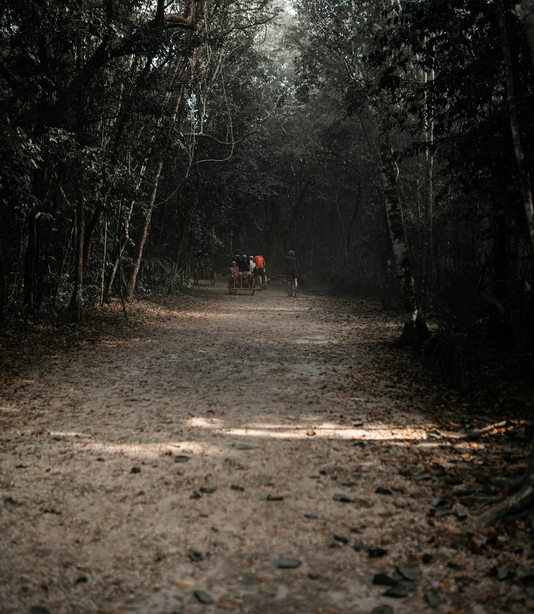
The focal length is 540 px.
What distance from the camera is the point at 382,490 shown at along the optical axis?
427 centimetres

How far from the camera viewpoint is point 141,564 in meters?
3.25

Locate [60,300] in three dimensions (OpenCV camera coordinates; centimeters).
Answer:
(-553, -17, 1455)

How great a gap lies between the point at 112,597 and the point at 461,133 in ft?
29.3

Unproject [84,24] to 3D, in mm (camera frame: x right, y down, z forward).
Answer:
(-3418, -5287, 10195)

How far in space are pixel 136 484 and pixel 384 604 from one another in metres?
2.25

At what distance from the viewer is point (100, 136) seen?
44.4 feet

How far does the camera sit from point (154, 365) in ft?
29.6

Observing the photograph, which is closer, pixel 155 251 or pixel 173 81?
pixel 173 81

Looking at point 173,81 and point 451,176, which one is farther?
point 173,81

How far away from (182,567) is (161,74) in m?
12.6

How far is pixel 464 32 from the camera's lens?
32.1ft

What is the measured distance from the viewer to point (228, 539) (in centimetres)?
356

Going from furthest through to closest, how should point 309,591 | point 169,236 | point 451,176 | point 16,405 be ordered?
point 169,236 > point 451,176 > point 16,405 > point 309,591

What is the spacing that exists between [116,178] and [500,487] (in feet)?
34.8

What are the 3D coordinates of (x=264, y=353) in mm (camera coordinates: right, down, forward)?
(-41, 852, 10039)

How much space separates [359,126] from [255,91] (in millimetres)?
5222

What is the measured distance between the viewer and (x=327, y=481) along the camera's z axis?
445 cm

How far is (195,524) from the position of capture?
12.3 ft

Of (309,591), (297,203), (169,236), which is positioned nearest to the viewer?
(309,591)

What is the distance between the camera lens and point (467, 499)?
4031 millimetres

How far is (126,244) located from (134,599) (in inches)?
631

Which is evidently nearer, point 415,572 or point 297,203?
point 415,572
